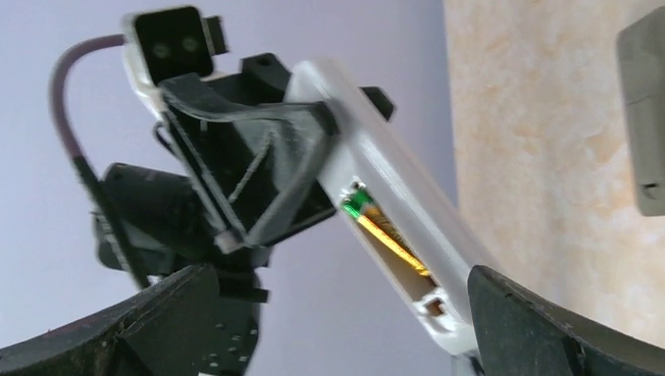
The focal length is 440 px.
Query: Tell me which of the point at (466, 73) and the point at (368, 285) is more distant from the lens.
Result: point at (368, 285)
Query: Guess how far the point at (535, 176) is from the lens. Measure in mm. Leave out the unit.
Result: 454
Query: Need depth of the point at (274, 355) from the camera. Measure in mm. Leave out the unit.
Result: 710
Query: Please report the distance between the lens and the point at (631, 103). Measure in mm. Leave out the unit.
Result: 291
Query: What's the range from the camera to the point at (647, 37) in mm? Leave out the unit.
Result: 278
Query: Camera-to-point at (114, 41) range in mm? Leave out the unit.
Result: 276
